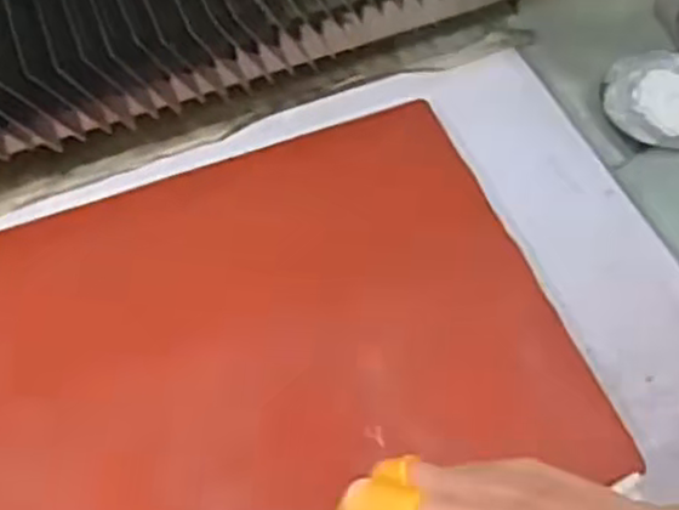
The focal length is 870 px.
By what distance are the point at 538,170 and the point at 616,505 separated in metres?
0.282

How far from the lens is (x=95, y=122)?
1.706ft

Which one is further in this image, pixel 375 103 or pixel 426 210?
pixel 375 103

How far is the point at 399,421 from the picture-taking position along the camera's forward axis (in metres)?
0.426

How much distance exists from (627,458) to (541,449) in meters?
0.041

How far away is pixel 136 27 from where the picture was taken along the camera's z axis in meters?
0.528

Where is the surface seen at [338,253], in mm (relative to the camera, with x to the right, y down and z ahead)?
(1, -1, 487)

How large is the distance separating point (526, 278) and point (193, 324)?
18.0 centimetres

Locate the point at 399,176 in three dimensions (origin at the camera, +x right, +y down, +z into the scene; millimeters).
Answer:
(37, -47, 517)

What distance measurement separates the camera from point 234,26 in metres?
0.537

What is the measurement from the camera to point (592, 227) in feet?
1.612

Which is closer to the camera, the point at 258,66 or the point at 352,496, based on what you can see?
the point at 352,496

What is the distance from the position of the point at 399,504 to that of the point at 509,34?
1.322ft

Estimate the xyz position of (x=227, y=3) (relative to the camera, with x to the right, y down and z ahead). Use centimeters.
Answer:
(-6.7, -15.4, 53.7)

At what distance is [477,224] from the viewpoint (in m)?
0.491

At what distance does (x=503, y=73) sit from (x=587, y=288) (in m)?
0.165

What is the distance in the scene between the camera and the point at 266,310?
466 mm

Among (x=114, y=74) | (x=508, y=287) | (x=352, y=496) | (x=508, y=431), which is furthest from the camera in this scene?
(x=114, y=74)

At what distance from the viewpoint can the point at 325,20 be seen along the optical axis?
1.762 ft

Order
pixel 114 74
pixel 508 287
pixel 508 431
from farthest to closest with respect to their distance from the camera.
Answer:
1. pixel 114 74
2. pixel 508 287
3. pixel 508 431

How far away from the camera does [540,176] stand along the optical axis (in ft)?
1.679

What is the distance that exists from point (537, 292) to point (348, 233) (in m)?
0.111

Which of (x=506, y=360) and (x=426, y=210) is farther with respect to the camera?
(x=426, y=210)
